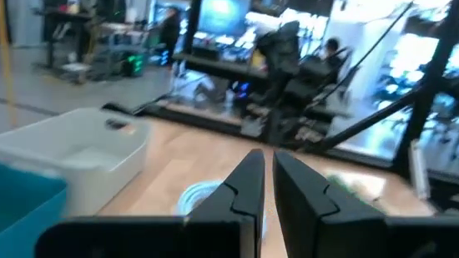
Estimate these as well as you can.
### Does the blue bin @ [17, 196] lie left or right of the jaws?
left

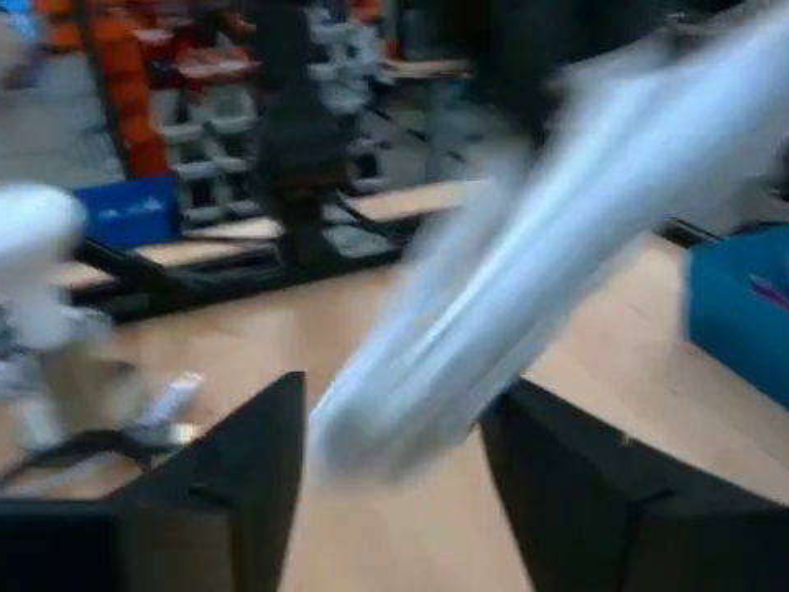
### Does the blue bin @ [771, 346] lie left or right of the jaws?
right

